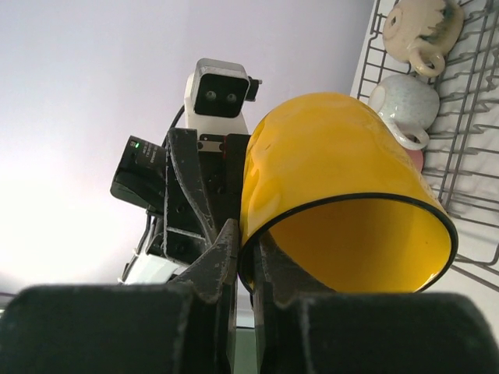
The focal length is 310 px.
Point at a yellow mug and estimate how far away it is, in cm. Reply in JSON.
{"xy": [338, 194], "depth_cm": 10.4}
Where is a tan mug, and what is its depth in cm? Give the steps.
Position in the image: (422, 30)
Opposite edges: (388, 15), (454, 45)
Apparent size = √((454 - 388)² + (45 - 15)²) = 72 px
Real size ≈ 10.8 cm
Depth = focal length · real size / apparent size = 310 · 10.8 / 72 = 46.5 cm
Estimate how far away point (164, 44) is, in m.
0.744
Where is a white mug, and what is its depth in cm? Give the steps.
Position in the image: (406, 103)
Opposite edges: (381, 81), (427, 127)
Apparent size = √((427 - 381)² + (127 - 81)²) = 65 px
Real size ≈ 10.5 cm
Depth = focal length · real size / apparent size = 310 · 10.5 / 65 = 50.1 cm
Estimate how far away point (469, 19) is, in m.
0.454
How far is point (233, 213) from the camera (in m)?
0.246
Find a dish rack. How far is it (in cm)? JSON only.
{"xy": [461, 155], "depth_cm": 43.2}
